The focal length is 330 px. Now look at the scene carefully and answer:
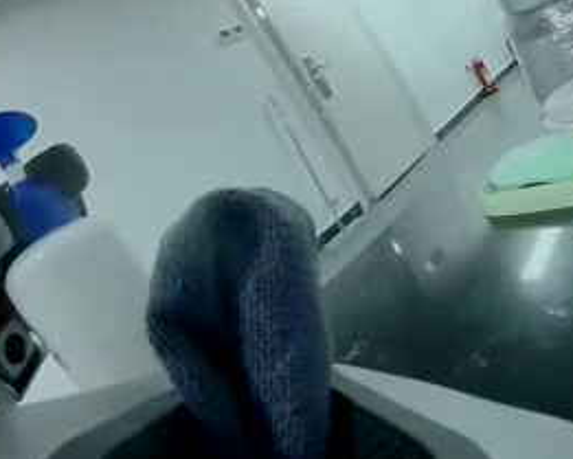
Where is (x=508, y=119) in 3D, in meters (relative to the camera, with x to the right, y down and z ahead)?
(1.721, -0.810, 2.179)

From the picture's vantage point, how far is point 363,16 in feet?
7.741

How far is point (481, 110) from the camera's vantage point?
2779 mm

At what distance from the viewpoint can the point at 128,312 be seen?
11.0 cm

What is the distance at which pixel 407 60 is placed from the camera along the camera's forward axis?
100.32 inches

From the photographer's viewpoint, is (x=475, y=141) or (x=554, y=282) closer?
(x=554, y=282)

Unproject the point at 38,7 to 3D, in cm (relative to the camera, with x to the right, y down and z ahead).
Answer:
(-140.3, -120.9, 132.9)

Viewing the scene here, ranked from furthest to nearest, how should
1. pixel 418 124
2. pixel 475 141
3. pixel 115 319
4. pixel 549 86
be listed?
pixel 418 124
pixel 475 141
pixel 549 86
pixel 115 319

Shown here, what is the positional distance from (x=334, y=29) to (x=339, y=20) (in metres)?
0.111

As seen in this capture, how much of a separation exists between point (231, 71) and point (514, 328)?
2.043m

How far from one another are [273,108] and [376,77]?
97.9 cm

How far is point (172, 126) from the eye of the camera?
1.694m

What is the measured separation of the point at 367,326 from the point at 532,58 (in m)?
1.193

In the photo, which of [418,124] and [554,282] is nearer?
[554,282]

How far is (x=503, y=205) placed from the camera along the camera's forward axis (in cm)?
22.3

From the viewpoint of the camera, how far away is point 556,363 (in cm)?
11.3

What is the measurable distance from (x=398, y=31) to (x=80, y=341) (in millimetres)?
3193

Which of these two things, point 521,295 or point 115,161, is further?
point 115,161

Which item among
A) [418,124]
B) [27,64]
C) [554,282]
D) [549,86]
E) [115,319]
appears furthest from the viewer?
[418,124]

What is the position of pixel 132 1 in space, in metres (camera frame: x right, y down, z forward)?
(-0.923, -1.344, 1.579)

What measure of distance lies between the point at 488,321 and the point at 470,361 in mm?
26

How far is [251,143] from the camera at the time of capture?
1900 mm

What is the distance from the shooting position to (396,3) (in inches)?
100.77
